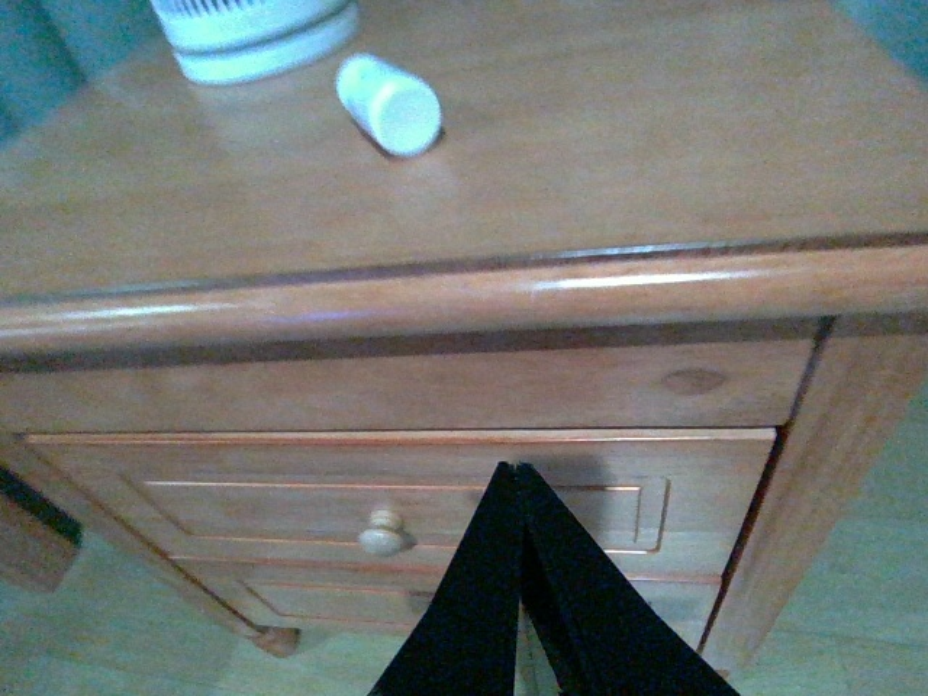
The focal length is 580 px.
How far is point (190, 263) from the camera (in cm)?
19.0
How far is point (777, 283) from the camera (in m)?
0.148
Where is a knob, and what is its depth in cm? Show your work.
Position in the image: (384, 540)
Edge pixels: (360, 533), (403, 533)
Size in the image = 403 - 360 = 43 px
Actual size ≈ 2.3 cm
Distance = focal length × actual size / size in the image = 580 × 2.3 / 43 = 31.0 cm
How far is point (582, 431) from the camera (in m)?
0.233
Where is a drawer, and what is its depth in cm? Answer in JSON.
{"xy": [661, 496], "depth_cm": 26.0}
